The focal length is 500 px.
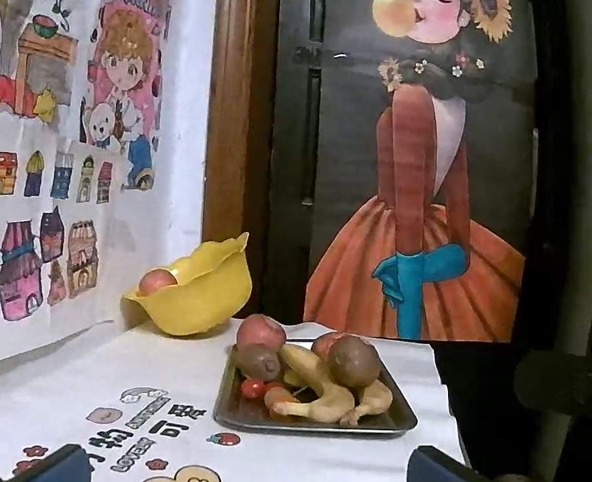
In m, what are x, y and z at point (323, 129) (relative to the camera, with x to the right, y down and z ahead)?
(0.067, -0.263, 1.154)

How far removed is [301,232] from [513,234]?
57.4cm

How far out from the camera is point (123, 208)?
75.3 centimetres

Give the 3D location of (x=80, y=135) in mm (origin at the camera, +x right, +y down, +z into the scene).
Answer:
(-281, -150, 612)

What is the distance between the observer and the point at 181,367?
0.617 m

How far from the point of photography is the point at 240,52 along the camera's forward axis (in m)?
0.918

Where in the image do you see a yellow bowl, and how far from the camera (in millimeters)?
(201, 293), 711 millimeters

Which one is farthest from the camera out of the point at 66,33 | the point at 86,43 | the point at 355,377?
the point at 86,43

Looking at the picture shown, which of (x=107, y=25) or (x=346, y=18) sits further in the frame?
(x=346, y=18)

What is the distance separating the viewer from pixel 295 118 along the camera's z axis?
114.3 cm

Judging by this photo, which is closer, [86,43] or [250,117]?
[86,43]

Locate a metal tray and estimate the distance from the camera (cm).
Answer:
(399, 421), 47.3 cm

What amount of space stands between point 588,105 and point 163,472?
4.504 feet

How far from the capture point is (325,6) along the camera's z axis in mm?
1138

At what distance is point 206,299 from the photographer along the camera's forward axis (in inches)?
28.23

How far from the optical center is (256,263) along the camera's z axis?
1.107 m

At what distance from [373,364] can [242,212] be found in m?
0.508

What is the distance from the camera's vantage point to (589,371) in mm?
125

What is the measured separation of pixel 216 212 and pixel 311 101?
15.44 inches
